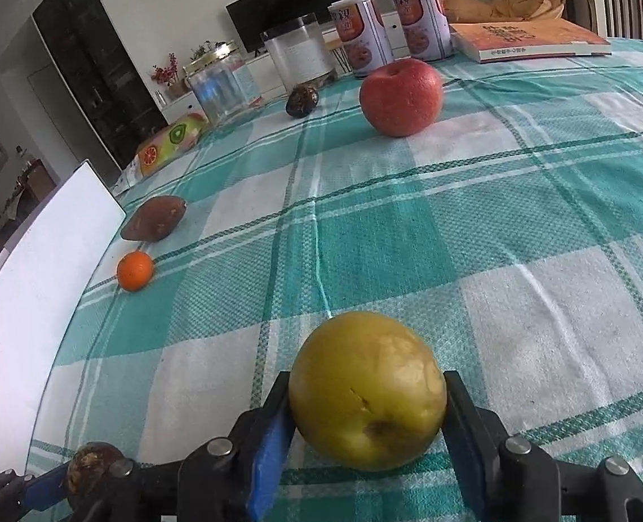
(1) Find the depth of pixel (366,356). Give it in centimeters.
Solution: 8.6 centimeters.
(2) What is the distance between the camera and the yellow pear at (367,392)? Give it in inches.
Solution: Close to 3.2 inches.
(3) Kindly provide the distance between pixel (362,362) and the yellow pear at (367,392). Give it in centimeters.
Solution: Just about 0.8 centimeters.
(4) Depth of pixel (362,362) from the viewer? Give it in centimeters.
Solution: I'd say 8.5 centimeters.
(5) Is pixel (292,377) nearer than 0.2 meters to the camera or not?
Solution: Yes.
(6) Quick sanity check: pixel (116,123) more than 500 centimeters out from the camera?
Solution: No.
